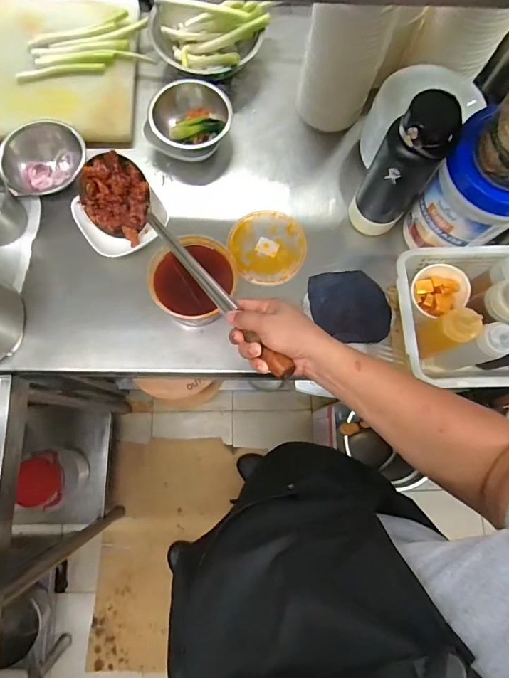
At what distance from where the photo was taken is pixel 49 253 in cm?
71.6

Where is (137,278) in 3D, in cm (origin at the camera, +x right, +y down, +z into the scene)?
(-21.3, -11.0, 72.4)

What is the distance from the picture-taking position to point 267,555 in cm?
36.1

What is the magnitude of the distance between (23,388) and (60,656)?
1016 mm

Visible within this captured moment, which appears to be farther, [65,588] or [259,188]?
[65,588]

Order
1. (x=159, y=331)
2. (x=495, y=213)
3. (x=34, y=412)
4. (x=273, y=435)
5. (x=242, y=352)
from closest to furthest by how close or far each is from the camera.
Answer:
(x=242, y=352) → (x=495, y=213) → (x=159, y=331) → (x=34, y=412) → (x=273, y=435)

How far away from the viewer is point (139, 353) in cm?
70.1

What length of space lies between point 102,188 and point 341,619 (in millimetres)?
676

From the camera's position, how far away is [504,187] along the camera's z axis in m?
0.508

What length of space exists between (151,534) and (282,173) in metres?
1.166

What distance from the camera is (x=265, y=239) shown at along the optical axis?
72.9cm

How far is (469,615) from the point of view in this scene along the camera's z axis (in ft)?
0.678

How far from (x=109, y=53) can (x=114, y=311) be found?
49.1 centimetres

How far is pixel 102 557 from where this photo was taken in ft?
4.187

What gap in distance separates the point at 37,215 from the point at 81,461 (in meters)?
0.757

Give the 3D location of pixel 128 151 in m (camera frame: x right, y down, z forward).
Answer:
(-0.239, -0.355, 0.756)

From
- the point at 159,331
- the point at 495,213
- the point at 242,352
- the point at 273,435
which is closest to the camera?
the point at 242,352

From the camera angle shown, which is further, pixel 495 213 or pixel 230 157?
pixel 230 157

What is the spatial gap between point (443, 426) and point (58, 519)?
1120 millimetres

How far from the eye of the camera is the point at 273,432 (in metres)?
1.386

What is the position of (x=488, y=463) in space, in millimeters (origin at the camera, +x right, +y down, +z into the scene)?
(224, 119, 390)

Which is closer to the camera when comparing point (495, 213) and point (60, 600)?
point (495, 213)

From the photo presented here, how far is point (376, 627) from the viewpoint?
0.718ft
